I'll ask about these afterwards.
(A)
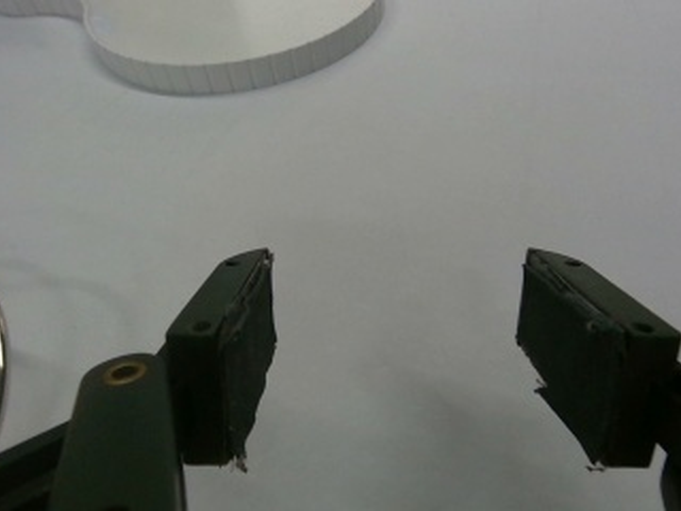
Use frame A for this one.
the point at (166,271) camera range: 0.165 metres.
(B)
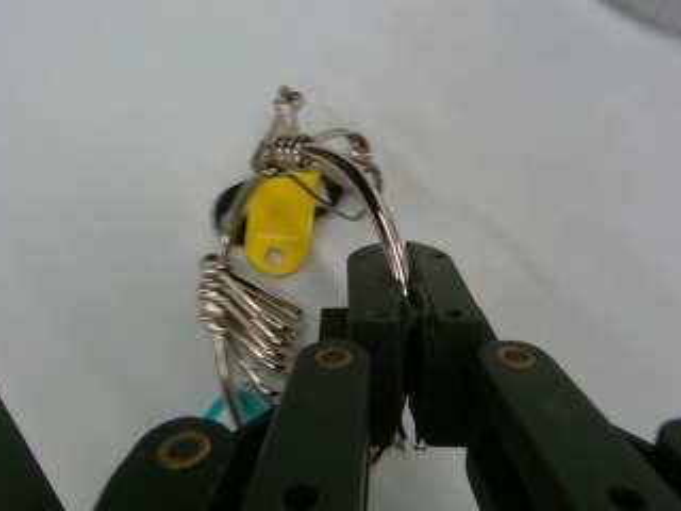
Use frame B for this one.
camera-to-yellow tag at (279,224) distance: 0.153 metres.
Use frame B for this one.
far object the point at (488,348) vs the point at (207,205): The point at (207,205).
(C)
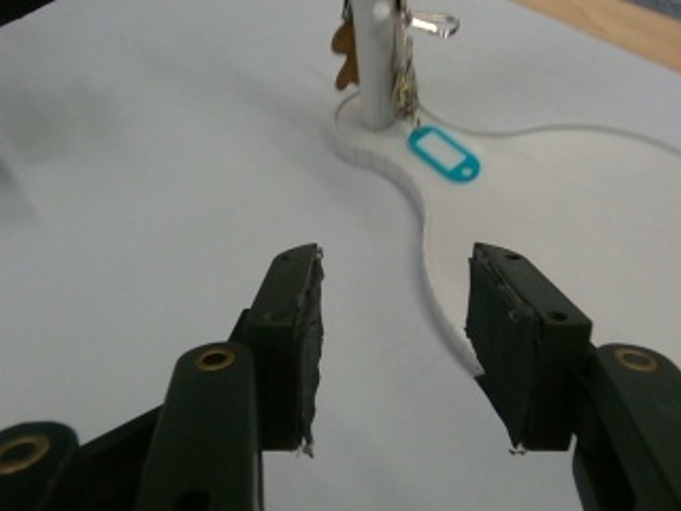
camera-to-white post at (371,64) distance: 0.245 metres.
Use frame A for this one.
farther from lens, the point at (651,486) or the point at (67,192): The point at (67,192).
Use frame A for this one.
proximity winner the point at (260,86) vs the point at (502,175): The point at (502,175).
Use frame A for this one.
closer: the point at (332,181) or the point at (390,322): The point at (390,322).
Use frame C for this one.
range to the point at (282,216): 0.271 metres.
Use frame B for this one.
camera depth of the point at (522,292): 0.150 metres.
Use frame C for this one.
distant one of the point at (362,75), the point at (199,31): The point at (199,31).
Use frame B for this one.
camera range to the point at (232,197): 0.161 metres.
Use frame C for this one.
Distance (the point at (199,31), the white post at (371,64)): 0.208 metres.
